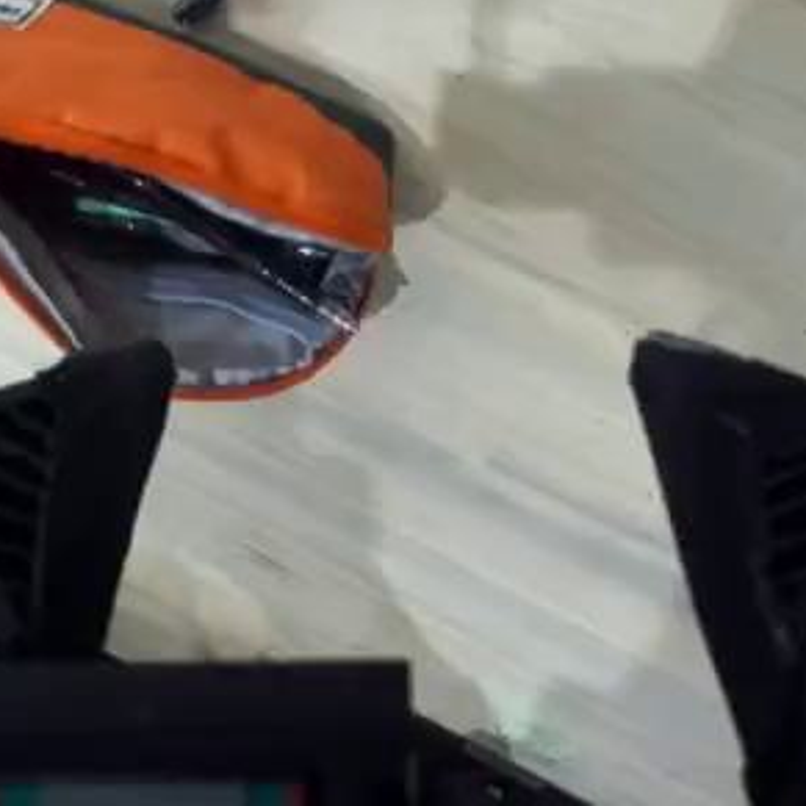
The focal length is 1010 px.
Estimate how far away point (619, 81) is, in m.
0.370
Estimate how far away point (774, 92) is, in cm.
35.9
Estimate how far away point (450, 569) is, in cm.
47.8
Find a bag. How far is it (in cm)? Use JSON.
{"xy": [120, 98], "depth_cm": 33.2}
